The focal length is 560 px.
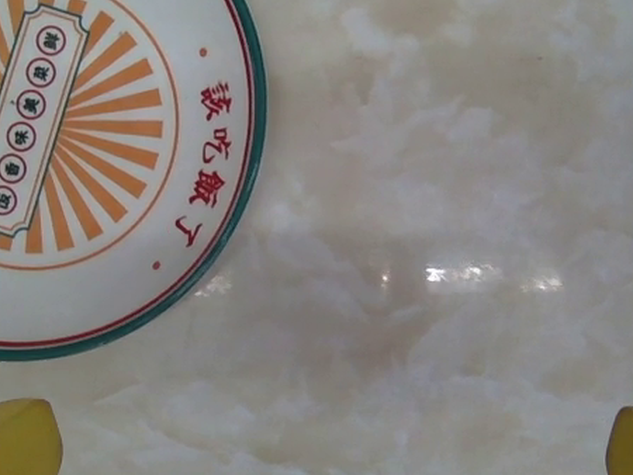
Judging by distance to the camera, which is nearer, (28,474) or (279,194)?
(28,474)

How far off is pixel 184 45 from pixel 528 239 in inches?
6.66

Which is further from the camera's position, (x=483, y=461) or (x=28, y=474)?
(x=483, y=461)

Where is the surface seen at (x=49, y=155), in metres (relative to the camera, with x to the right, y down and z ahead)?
(-0.115, -0.035, 0.239)

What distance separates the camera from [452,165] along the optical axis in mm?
236

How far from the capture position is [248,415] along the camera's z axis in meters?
0.242

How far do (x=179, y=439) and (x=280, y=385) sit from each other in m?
0.050

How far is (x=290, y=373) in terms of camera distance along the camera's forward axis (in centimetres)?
24.1

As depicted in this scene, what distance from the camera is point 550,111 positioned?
234 millimetres

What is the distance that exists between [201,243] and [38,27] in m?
0.119

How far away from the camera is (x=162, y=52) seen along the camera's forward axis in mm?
237

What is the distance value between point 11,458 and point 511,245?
0.665ft

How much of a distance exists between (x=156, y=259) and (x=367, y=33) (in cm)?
13.1

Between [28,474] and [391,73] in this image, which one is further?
[391,73]

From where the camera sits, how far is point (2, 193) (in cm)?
24.0

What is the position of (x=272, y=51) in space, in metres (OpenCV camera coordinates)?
(-0.019, -0.080, 0.236)

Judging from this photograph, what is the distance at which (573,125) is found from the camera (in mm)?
234

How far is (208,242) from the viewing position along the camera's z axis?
0.727 ft

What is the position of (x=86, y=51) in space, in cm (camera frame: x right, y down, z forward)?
(-9.8, -8.0, 23.7)

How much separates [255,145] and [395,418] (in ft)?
0.429

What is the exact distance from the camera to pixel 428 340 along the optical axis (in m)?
0.239
